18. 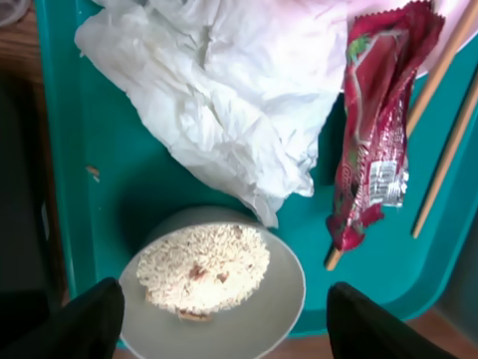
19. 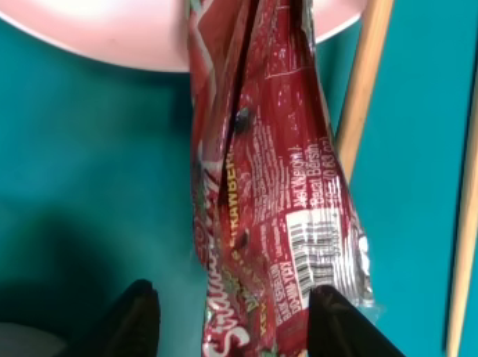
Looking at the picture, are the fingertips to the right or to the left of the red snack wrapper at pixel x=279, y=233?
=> left
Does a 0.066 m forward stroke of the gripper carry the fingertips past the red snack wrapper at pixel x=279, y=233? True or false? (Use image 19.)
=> true
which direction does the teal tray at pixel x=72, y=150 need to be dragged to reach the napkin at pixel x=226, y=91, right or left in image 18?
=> right
